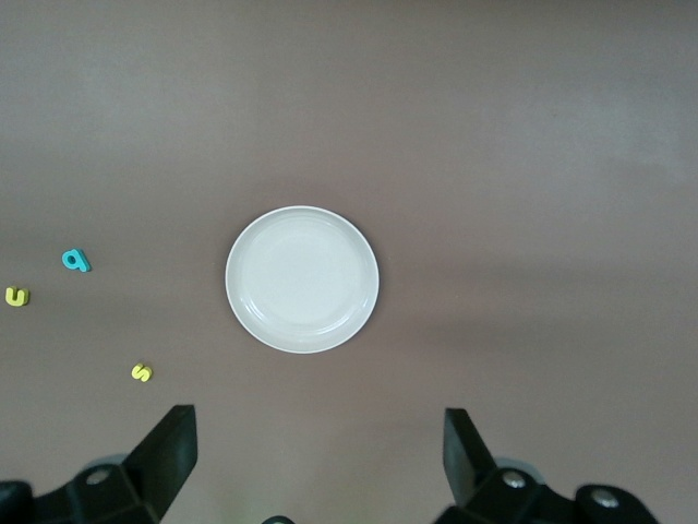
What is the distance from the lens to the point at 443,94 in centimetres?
52.6

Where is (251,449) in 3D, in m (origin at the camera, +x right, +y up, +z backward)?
(-0.151, -0.279, -0.631)

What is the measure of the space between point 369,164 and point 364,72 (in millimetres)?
111

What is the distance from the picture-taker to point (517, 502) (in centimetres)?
9.6

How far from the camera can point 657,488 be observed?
0.663 metres

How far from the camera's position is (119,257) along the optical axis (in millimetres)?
560

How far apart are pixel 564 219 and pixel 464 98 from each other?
0.211m

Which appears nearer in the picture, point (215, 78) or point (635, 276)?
point (215, 78)

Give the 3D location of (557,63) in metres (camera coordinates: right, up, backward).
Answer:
(0.257, 0.249, -0.521)

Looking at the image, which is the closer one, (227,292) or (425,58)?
(425,58)

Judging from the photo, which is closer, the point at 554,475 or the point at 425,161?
the point at 425,161

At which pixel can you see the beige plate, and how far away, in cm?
[302, 278], 56.9 cm

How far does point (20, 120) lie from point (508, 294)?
67.0 centimetres

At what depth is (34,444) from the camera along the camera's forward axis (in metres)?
0.620

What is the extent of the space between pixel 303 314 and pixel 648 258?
1.591 feet

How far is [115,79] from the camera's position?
20.08 inches

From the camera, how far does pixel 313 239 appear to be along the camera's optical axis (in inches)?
21.95

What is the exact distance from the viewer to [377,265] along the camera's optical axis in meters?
0.573
